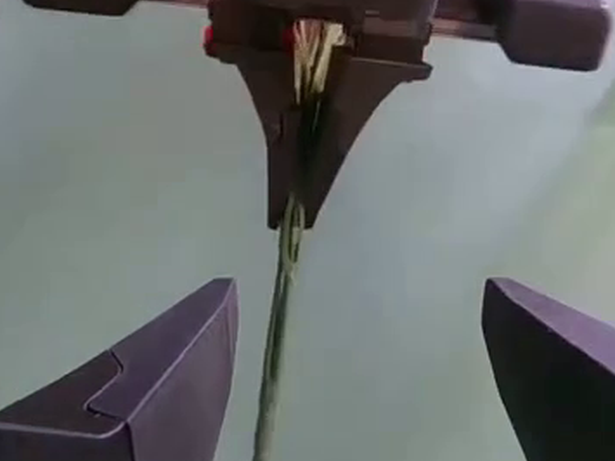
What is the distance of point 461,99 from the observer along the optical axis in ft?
1.400

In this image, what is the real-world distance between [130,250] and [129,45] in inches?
5.72

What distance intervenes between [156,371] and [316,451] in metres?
0.320

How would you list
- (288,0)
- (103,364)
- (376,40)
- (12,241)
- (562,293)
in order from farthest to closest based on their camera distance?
1. (562,293)
2. (12,241)
3. (376,40)
4. (288,0)
5. (103,364)

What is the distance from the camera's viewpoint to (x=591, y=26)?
6.97 inches

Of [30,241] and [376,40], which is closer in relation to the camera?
[376,40]

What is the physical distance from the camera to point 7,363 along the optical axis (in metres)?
0.343

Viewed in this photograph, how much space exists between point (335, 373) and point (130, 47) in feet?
0.869

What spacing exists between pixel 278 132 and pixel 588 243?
1.029ft

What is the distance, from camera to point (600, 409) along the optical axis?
0.072 m

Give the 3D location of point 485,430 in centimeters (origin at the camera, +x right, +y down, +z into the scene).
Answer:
(12.1, 13.5, 38.2)

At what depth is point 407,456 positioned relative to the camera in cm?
37.1

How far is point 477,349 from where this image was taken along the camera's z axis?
392 millimetres

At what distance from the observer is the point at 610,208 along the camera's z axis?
0.428 metres

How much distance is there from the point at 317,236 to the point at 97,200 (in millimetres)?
148

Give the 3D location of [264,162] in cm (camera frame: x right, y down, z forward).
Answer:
(-3.0, -4.8, 39.2)

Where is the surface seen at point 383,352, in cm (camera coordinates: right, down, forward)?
(5.2, 8.2, 38.1)

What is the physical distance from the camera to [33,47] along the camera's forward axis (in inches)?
15.05

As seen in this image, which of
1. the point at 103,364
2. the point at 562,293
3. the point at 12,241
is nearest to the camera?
the point at 103,364

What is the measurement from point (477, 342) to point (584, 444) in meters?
0.331

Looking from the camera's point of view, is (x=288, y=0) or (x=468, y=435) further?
(x=468, y=435)

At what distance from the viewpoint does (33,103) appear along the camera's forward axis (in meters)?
0.375

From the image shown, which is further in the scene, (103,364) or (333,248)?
(333,248)
